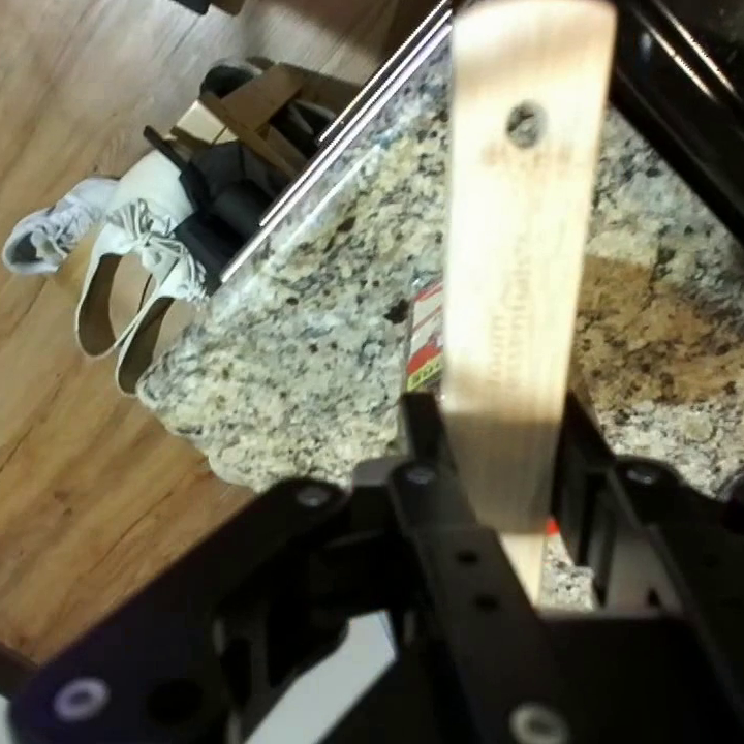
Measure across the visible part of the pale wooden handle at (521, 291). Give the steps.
True size ~ 2.4 cm
Edges: (445, 282), (576, 298)
Apparent size = sqrt((576 - 445)**2 + (298 - 282)**2) = 132 px
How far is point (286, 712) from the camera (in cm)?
134.0
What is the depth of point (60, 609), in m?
1.730
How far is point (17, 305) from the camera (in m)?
1.355
